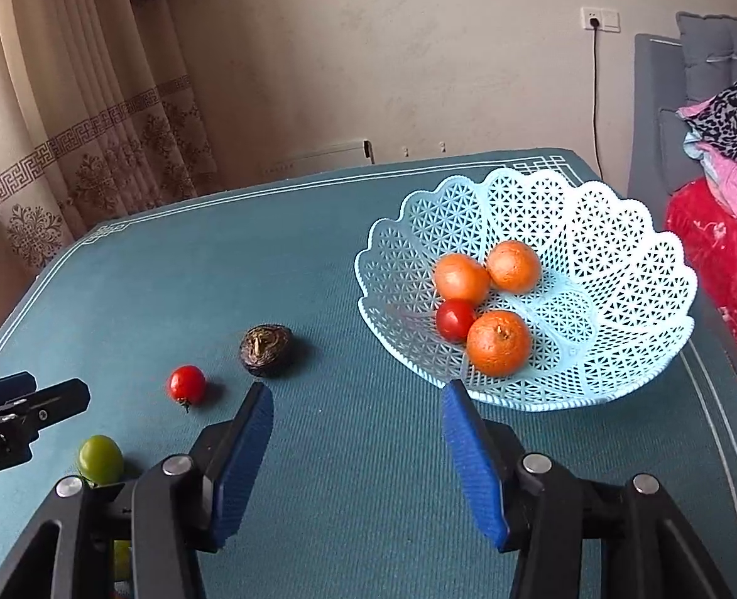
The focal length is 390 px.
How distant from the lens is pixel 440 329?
243 millimetres

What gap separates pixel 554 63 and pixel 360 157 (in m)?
0.847

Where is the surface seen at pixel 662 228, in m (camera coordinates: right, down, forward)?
(1.172, -0.272, 1.190)

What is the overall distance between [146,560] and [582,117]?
66.11 inches

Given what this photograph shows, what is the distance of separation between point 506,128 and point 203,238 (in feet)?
4.177

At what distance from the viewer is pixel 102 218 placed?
69.8 centimetres

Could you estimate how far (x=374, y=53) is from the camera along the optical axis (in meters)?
1.148

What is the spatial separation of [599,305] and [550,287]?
0.133ft

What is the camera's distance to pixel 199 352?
287 millimetres

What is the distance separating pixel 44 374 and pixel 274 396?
0.271 metres

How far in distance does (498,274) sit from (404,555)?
18.2 centimetres

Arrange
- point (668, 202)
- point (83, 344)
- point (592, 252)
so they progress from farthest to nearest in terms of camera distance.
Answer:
point (668, 202)
point (83, 344)
point (592, 252)

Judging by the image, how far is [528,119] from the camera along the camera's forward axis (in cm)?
127.2

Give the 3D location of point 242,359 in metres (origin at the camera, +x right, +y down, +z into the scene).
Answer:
(-0.087, 0.041, 0.254)

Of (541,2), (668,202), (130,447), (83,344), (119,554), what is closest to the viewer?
(119,554)

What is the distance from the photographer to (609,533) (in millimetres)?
59

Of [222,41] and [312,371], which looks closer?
[312,371]

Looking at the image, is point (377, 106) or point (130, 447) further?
point (377, 106)

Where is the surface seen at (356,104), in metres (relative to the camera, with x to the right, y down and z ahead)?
(-0.039, -0.703, 1.272)

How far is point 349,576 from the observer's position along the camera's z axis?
15.5cm

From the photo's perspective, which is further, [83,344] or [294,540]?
[83,344]

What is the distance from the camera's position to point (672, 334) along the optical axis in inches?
6.43

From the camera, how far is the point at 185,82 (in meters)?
1.114
